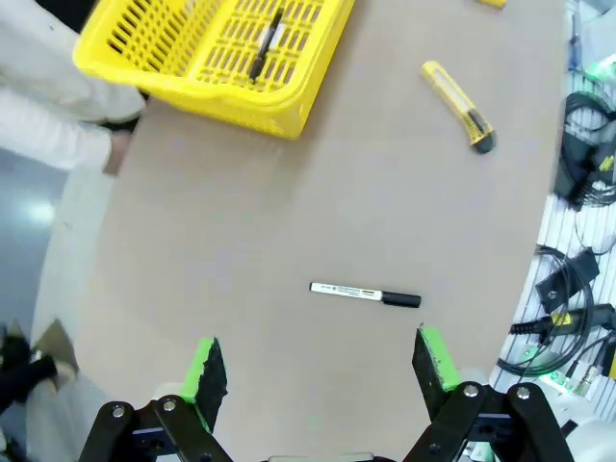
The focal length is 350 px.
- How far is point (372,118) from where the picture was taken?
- Roughly 428 mm.
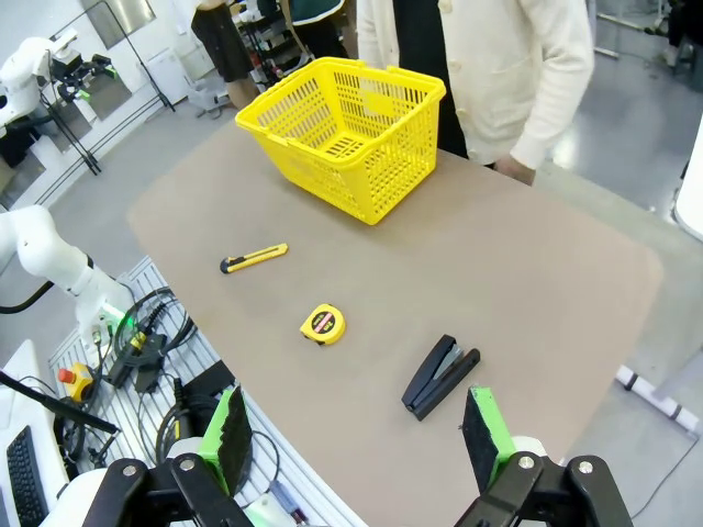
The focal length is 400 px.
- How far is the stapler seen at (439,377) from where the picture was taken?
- Roughly 500 mm.
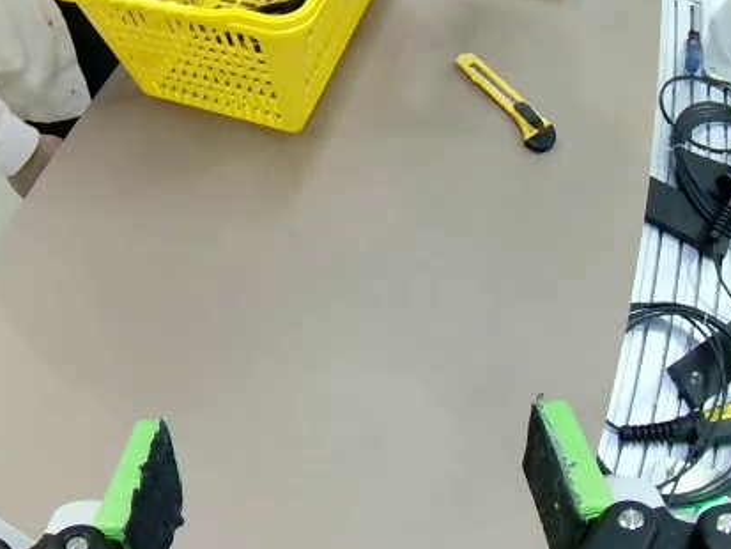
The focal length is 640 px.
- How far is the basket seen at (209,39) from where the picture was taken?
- Roughly 496 mm.
